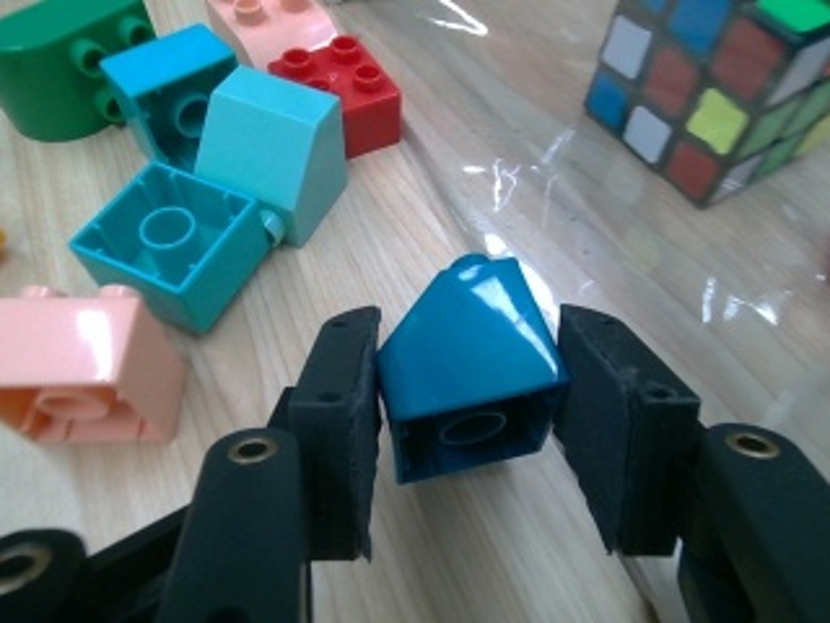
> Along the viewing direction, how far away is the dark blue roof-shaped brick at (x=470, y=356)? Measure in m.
It's 0.084 metres away.
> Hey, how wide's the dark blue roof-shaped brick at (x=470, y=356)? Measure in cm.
Somewhere near 2.7 centimetres.
